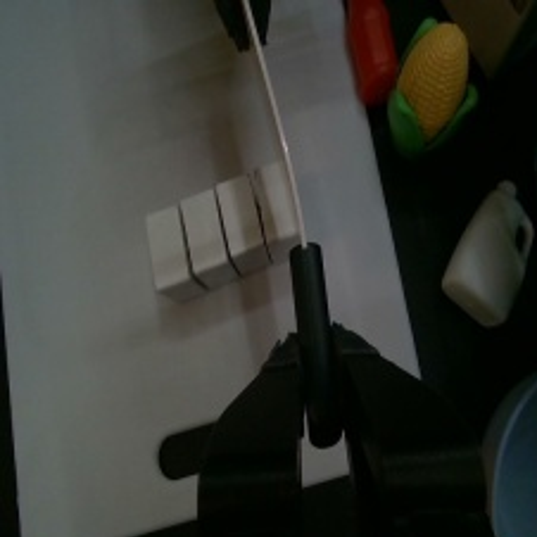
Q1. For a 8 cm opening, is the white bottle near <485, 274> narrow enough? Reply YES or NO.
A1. YES

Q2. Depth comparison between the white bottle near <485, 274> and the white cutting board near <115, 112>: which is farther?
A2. The white cutting board

